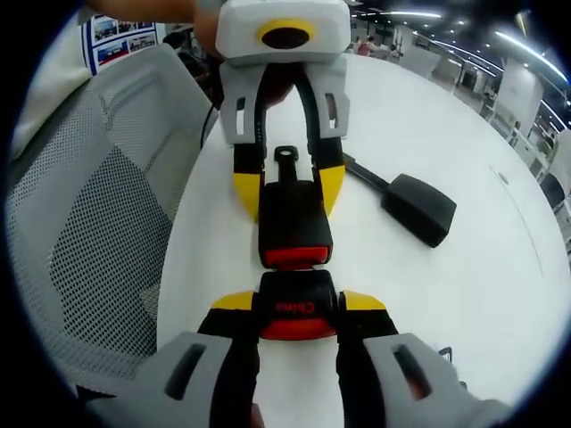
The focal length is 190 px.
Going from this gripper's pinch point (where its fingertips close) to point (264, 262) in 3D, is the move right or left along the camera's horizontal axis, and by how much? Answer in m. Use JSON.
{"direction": "left", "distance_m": 0.022}

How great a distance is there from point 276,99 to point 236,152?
60 millimetres

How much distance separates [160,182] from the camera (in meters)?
0.304

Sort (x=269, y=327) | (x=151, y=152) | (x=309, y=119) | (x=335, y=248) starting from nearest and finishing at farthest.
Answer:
1. (x=269, y=327)
2. (x=309, y=119)
3. (x=335, y=248)
4. (x=151, y=152)

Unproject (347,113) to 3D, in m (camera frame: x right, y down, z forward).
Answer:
(0.041, -0.074, 0.122)

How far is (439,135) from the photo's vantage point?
0.295 meters

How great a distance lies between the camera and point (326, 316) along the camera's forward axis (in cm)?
10.1

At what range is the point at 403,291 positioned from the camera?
5.15 inches

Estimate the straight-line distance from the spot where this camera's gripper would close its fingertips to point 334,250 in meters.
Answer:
0.054

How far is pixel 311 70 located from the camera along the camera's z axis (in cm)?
10.3

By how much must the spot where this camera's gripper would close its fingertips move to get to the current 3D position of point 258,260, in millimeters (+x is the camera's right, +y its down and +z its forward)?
(-31, -24, 25)

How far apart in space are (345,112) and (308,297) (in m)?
0.130

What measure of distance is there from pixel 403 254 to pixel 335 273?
2.75 inches

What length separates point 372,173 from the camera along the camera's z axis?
0.193m

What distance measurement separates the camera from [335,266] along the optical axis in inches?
5.80

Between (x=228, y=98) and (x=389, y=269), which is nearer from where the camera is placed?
(x=228, y=98)

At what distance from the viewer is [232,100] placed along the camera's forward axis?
0.362 feet

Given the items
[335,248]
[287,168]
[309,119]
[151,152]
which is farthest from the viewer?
[151,152]

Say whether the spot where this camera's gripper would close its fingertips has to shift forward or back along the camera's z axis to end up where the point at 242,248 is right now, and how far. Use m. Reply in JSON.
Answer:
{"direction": "forward", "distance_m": 0.031}

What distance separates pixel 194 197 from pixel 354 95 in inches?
16.71

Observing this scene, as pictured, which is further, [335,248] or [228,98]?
[335,248]

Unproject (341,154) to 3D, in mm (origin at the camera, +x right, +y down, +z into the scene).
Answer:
(38, -46, 138)

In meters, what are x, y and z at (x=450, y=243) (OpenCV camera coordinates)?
(0.177, 0.033, 0.156)

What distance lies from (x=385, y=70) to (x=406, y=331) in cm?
101.0

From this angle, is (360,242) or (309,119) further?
(360,242)

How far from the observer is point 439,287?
128 mm

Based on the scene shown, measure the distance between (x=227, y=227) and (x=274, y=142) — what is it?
0.146 metres
